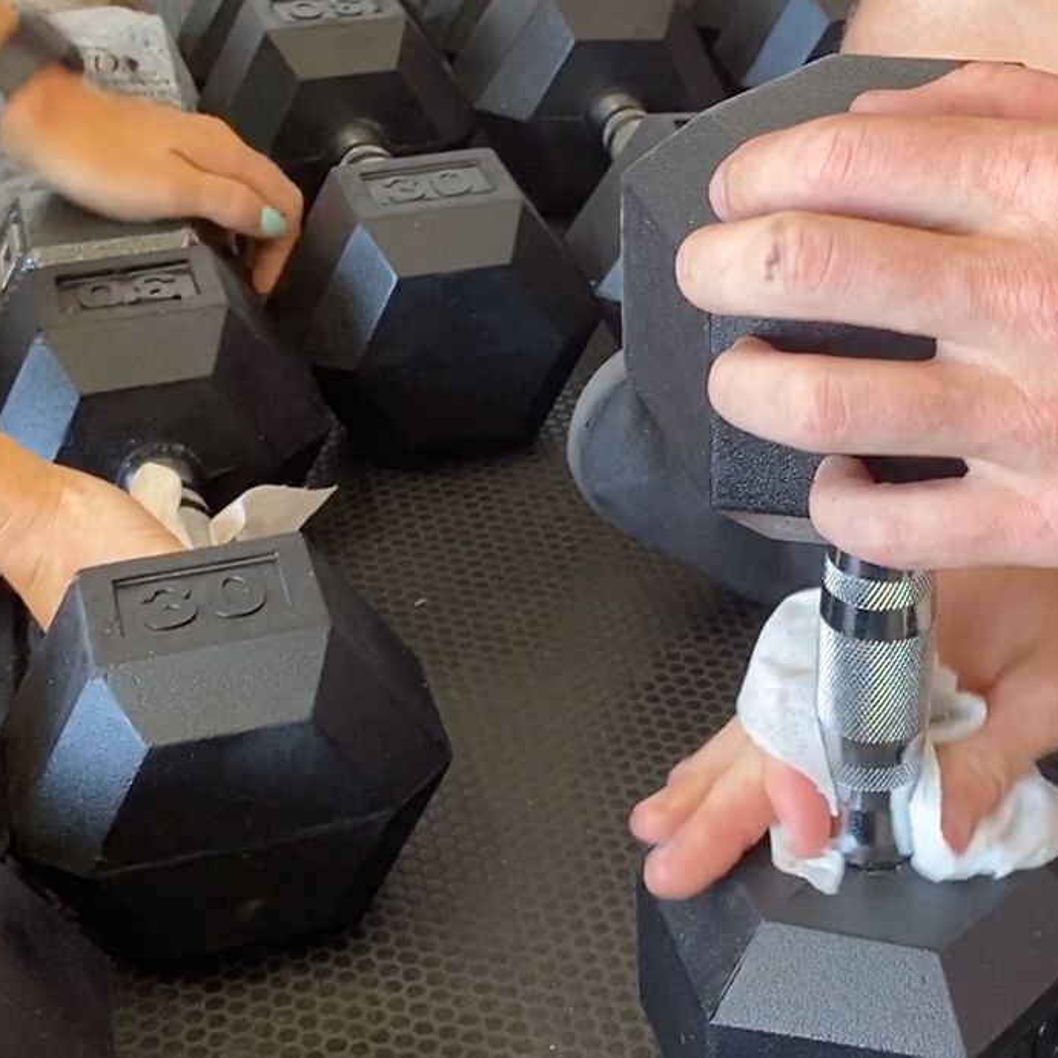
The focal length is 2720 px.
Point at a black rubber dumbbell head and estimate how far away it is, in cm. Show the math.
Position in the image: (705, 335)
Edges: (733, 516), (751, 91)
Apparent size = √((751 - 733)² + (516 - 91)²) = 425 px
True size ≈ 11.3 cm
Distance = focal length · true size / apparent size = 2720 · 11.3 / 425 = 72.3 cm
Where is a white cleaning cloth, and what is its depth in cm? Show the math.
Position in the image: (952, 719)
Edges: (748, 674), (1051, 860)
Apparent size = √((1051 - 748)² + (860 - 674)²) = 356 px
True size ≈ 11.4 cm
Distance = focal length · true size / apparent size = 2720 · 11.4 / 356 = 87.1 cm
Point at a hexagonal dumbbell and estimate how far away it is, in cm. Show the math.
Position in the image: (868, 700)
Edges: (710, 111), (899, 1055)
Apparent size = √((899 - 710)² + (1055 - 111)²) = 963 px
True size ≈ 28.3 cm
Distance = focal length · true size / apparent size = 2720 · 28.3 / 963 = 79.9 cm
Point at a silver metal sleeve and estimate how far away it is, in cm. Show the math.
Position in the image: (874, 700)
Edges: (874, 567), (874, 866)
Apparent size = 866 - 567 = 299 px
True size ≈ 8.5 cm
Distance = focal length · true size / apparent size = 2720 · 8.5 / 299 = 77.3 cm
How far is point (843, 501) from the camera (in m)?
0.69
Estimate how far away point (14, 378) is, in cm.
105.9
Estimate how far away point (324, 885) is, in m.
0.90
